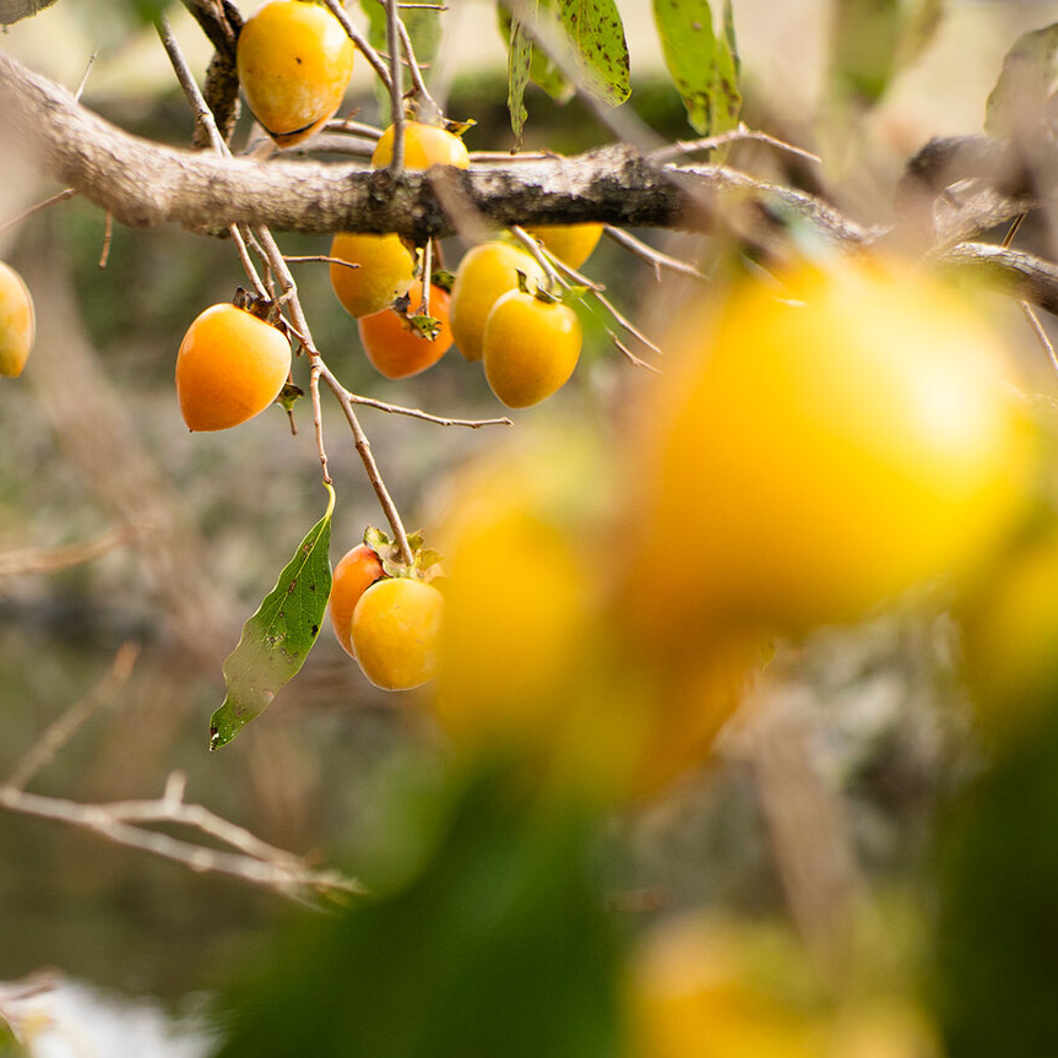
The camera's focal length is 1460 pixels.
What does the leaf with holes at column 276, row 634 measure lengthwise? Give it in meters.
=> It's 0.118 m long.
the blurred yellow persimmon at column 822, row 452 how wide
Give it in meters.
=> About 0.051 m, judging by the image.
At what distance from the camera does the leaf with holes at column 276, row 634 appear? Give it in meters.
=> The leaf with holes at column 276, row 634 sits about 0.608 m away.
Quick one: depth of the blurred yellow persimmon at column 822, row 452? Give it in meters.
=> The blurred yellow persimmon at column 822, row 452 sits about 0.210 m away.
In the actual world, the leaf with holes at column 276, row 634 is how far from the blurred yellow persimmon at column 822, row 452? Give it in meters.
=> Looks like 0.417 m.
